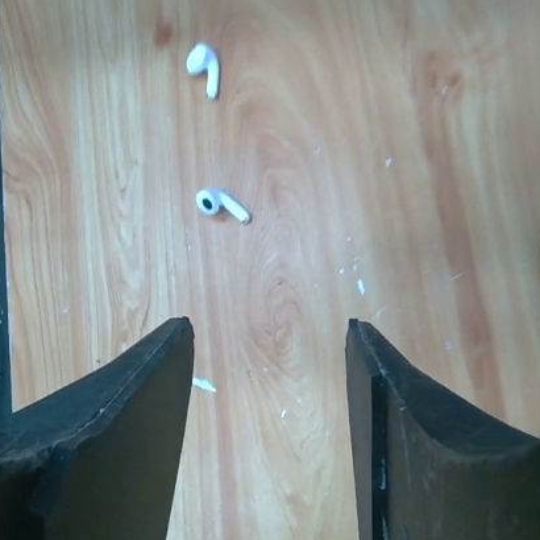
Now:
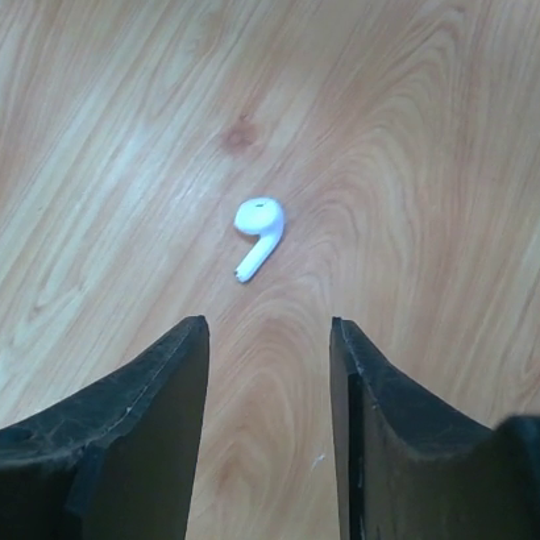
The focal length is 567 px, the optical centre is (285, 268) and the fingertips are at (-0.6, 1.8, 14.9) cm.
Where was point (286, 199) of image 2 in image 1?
[208, 40]
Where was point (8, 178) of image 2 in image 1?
[64, 140]
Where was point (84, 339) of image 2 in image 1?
[156, 186]
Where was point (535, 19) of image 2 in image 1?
out of view
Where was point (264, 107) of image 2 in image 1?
[165, 8]
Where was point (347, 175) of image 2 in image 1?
[232, 9]
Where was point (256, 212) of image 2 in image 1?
[196, 55]
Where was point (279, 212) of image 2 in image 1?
[208, 48]
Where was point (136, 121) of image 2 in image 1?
[107, 68]
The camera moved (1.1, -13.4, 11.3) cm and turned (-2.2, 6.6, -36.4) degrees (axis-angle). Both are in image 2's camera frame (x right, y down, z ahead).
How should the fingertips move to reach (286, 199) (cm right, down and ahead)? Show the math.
Match in image 1: (208, 40)
Lens distortion: small
Without the rotation = (208, 40) rotated by (2.2, -6.6, 36.4) degrees = (305, -8)
Shift in y = -8 − 199 = -207 px
Pixels from centre = -8 − 268 = -276 px
Depth = (focal length × move down − pixels from centre × move ahead) / shift = (567 × (-13.4) − (-276) × 11.3) / (-207) = (-7597.8 − (-3118.8)) / (-207) = -4479 / (-207) = 21.6 cm
Right of the camera = (x − centre x) × depth / focal length = (286 − 285) × 21.6 / 567 = 0.0 cm
Down from the camera = (y − centre y) × depth / focal length = (199 − 268) × 21.6 / 567 = -2.6 cm
From the fingertips = (right, down, depth) − fingertips = (0.0, -2.6, 21.6) − (-0.6, 1.8, 14.9) = (0.6, -4.4, 6.7) cm
Would the fingertips close on that exact spot? no
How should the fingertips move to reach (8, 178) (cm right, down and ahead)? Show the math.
Match in image 1: (64, 140)
Lens distortion: small
Without the rotation = (64, 140) rotated by (2.2, -6.6, 36.4) degrees = (122, -21)
Shift in y = -21 − 178 = -199 px
Pixels from centre = -21 − 268 = -289 px
Depth = (focal length × move down − pixels from centre × move ahead) / shift = (567 × (-13.4) − (-289) × 11.3) / (-199) = (-7597.8 − (-3265.7)) / (-199) = -4332.1 / (-199) = 21.8 cm
Right of the camera = (x − centre x) × depth / focal length = (8 − 285) × 21.8 / 567 = -10.7 cm
Down from the camera = (y − centre y) × depth / focal length = (178 − 268) × 21.8 / 567 = -3.5 cm
From the fingertips = (right, down, depth) − fingertips = (-10.7, -3.5, 21.8) − (-0.6, 1.8, 14.9) = (-10.1, -5.3, 6.9) cm
Would the fingertips close on that exact spot? no
